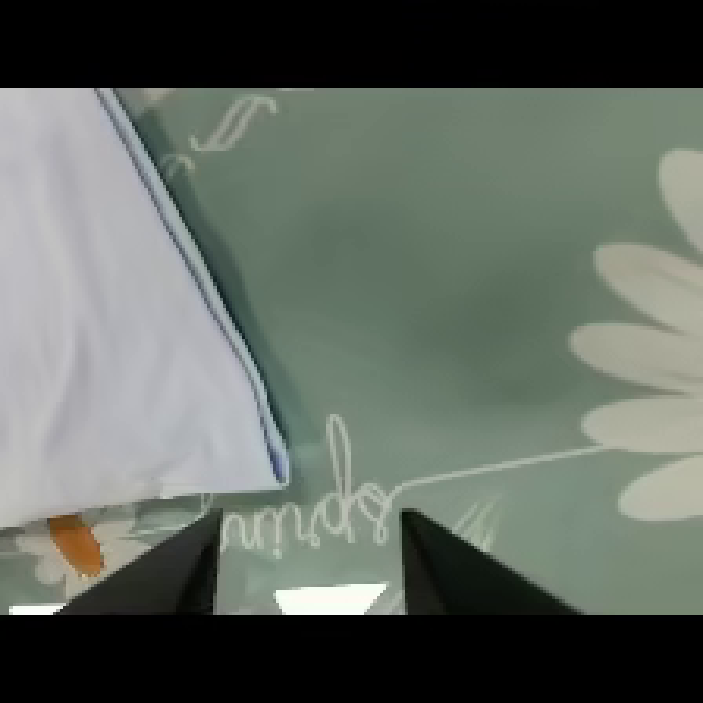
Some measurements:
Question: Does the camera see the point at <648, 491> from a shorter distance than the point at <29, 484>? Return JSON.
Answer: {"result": true}

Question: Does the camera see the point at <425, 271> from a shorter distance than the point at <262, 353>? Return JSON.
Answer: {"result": true}

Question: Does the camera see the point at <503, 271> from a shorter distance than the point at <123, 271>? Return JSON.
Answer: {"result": true}

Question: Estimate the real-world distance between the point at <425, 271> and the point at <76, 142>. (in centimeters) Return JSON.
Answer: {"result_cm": 13.5}

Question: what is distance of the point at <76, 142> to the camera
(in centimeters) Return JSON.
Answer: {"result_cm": 24.9}

